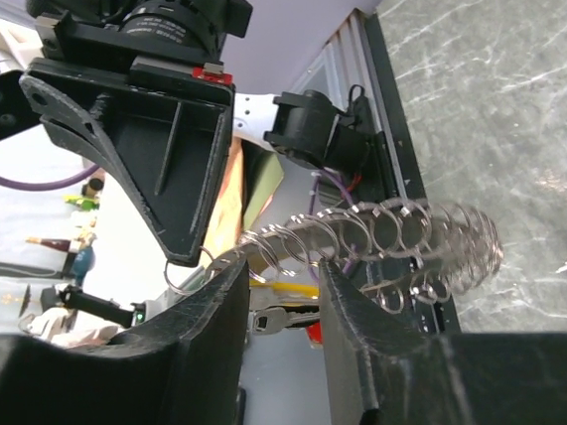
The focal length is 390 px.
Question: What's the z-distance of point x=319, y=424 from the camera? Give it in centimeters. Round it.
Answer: 50

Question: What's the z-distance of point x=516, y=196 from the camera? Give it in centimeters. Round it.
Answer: 36

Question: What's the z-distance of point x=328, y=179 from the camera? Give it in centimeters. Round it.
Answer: 62

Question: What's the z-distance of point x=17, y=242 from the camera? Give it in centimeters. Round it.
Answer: 228

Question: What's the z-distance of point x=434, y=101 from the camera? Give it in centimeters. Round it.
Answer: 48

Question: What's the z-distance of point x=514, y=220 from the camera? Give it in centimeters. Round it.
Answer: 36

